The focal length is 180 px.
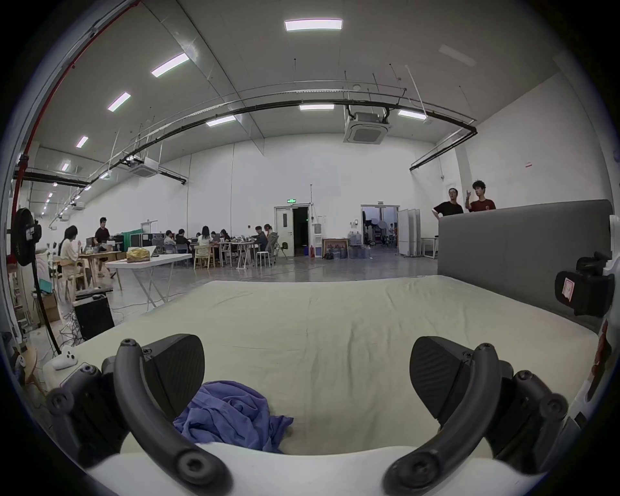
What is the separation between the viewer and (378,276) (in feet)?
12.56

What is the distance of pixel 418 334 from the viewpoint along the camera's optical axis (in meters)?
0.53

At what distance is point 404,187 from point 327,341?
8.29 metres

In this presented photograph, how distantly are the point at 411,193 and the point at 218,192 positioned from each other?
8629 millimetres

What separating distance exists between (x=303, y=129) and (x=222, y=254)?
5.93 meters

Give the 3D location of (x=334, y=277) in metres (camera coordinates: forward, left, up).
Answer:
(3.926, -0.532, -0.619)

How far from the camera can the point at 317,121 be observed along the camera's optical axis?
605.7 cm

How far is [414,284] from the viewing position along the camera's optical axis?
112.2 cm

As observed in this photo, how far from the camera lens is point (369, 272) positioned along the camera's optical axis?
4.30 m

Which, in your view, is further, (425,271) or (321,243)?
(321,243)

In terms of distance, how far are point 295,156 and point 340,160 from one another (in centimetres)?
191.2

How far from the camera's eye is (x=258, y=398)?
10.93 inches

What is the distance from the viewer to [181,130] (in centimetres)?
313.7

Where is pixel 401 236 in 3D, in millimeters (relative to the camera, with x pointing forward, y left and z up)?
(6841, -3688, 497)

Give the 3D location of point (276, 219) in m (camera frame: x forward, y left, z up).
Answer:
(7.412, 1.373, 1.212)

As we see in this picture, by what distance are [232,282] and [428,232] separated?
27.457ft

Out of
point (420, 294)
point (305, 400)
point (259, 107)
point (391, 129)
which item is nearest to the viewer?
point (305, 400)

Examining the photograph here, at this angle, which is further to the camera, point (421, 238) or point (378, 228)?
point (378, 228)

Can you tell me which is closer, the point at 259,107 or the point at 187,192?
the point at 259,107

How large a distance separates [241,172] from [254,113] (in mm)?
2721

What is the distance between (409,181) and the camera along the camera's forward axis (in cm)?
706.4

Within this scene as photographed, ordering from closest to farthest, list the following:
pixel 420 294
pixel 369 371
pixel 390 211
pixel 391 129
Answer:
1. pixel 369 371
2. pixel 420 294
3. pixel 391 129
4. pixel 390 211

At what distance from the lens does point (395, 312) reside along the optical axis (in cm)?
73.0
